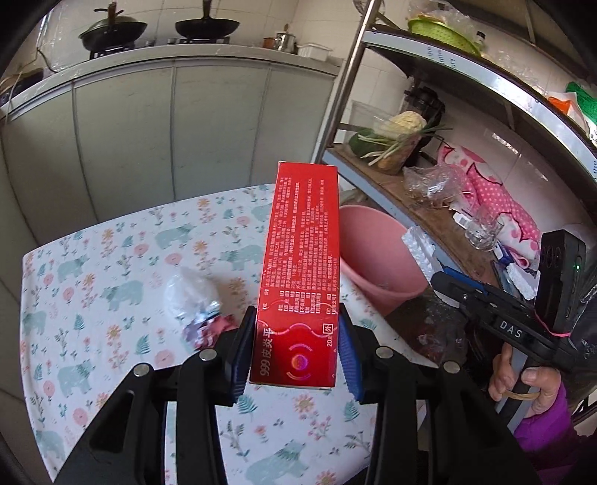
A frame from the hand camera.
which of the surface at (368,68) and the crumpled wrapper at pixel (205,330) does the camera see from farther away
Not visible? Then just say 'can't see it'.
The surface at (368,68)
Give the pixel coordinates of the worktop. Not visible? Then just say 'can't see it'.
(112,261)
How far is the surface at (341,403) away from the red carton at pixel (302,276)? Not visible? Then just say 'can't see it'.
0.181m
